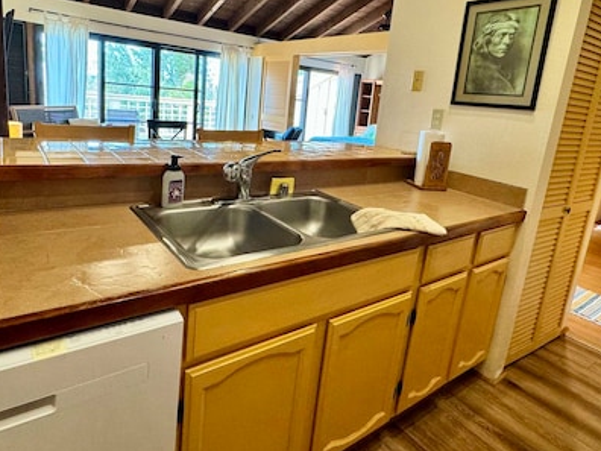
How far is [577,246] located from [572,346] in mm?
608

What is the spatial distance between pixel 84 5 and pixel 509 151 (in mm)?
5864

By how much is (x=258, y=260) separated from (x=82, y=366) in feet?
1.40

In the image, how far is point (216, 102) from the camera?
6.84 meters

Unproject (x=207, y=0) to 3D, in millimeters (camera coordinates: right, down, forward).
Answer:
(-1500, -3596, 5577)

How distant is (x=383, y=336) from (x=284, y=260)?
564 mm

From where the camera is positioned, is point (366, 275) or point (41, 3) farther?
point (41, 3)

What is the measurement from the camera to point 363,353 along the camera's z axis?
52.1 inches

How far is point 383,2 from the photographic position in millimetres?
6164

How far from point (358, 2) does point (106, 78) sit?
14.1 feet

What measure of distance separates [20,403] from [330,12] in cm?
699

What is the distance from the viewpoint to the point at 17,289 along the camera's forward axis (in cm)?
72

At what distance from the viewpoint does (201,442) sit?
1.01m

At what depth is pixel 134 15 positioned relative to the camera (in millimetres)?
5348

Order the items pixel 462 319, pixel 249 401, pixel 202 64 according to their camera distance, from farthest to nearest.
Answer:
pixel 202 64 → pixel 462 319 → pixel 249 401

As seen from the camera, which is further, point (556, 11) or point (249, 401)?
point (556, 11)

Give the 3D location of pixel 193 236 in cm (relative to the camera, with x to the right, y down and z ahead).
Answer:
(-39, 3, 136)

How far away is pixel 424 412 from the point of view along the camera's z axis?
1791 millimetres

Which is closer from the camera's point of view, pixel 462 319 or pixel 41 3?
pixel 462 319

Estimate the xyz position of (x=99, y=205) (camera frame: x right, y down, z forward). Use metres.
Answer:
(-0.67, -0.07, 1.23)

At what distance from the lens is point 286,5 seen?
230 inches

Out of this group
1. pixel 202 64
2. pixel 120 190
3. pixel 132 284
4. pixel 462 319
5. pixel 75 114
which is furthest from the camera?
pixel 202 64

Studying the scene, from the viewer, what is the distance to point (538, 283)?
6.55ft
